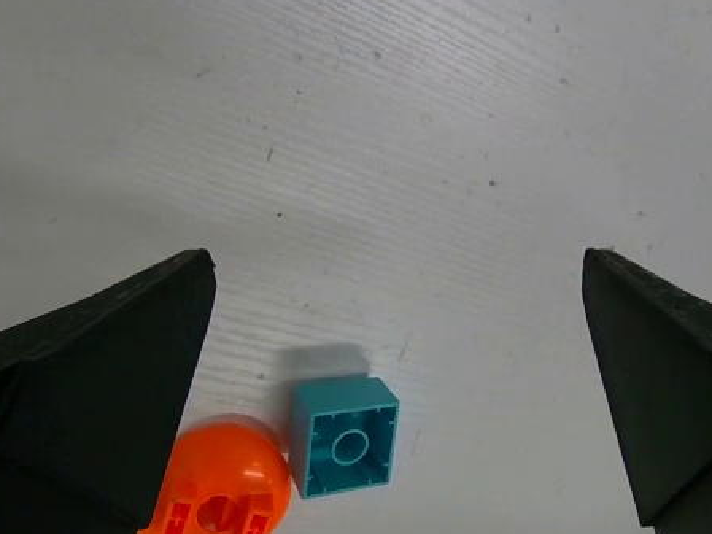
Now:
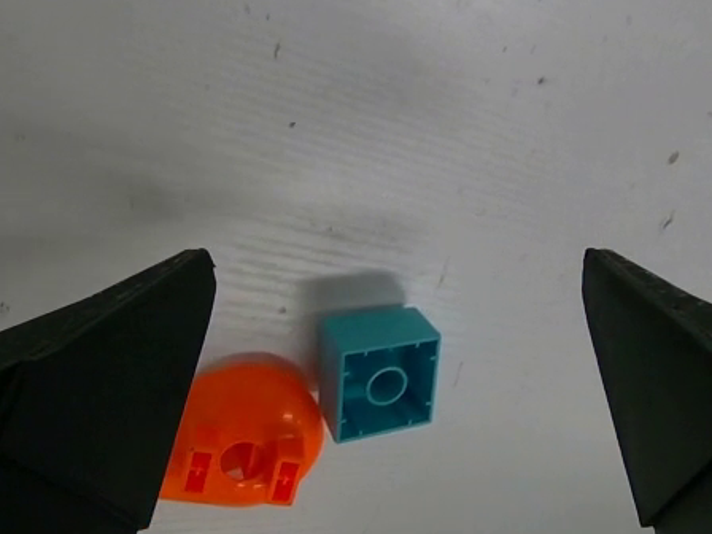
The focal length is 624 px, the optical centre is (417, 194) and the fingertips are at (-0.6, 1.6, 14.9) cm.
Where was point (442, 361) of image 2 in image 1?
[400, 427]
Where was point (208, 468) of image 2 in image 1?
[186, 518]
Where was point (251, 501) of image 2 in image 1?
out of view
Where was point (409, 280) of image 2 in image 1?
[373, 353]
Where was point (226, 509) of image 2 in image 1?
out of view
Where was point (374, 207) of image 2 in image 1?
[345, 287]
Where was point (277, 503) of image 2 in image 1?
out of view
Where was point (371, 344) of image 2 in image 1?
[337, 407]
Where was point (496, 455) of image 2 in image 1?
[450, 522]
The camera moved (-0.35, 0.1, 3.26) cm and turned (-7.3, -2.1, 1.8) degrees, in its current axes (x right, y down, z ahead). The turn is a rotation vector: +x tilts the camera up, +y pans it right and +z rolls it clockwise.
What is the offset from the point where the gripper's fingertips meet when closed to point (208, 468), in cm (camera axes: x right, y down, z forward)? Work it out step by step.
Same point in image 1: (186, 518)
Lens distortion: small
With the camera's turn undone = (186, 518) rotated by (7.3, 2.1, -1.8) degrees = (232, 426)
Parallax in y = 426 - 468 = -42 px
Pixels from centre = 426 - 194 = 232 px
Depth = (focal length * move down - pixels from centre * move ahead) / parallax = (624 * 0.1 - 232 * 3.26) / (-42) = (62.4 - 756.32) / (-42) = -693.92 / (-42) = 16.5 cm
Right of the camera = (x - centre x) * depth / focal length = (208 - 417) * 16.5 / 624 = -5.5 cm
Down from the camera = (y - centre y) * depth / focal length = (468 - 194) * 16.5 / 624 = 7.2 cm
From the fingertips = (right, down, depth) - fingertips = (-5.5, 7.2, 16.5) - (-0.6, 1.6, 14.9) = (-4.9, 5.6, 1.6) cm
If I closed now, would that point be between the fingertips? no
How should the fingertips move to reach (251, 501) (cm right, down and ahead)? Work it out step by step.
Same point in image 1: out of view, so can't triangulate
Depth ~ 18.5 cm
Right of the camera = (x - centre x) * depth / focal length = (251 - 417) * 18.5 / 624 = -4.9 cm
Down from the camera = (y - centre y) * depth / focal length = (501 - 194) * 18.5 / 624 = 9.1 cm
From the fingertips = (right, down, depth) - fingertips = (-4.9, 9.1, 18.5) - (-0.6, 1.6, 14.9) = (-4.3, 7.5, 3.6) cm
If I closed now, would that point be between the fingertips? no
